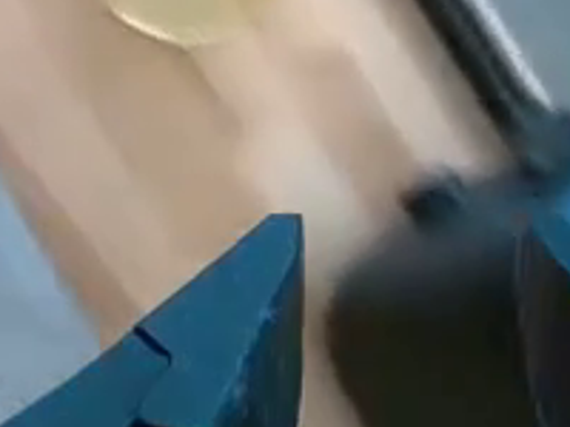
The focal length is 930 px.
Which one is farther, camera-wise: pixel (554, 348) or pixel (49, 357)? pixel (49, 357)
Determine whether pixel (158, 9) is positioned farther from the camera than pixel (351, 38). no
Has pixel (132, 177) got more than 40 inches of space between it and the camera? no
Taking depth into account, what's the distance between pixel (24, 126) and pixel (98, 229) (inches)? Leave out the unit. 2.2
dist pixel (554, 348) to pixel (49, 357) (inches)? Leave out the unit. 13.0
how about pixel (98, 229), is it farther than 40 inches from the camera no
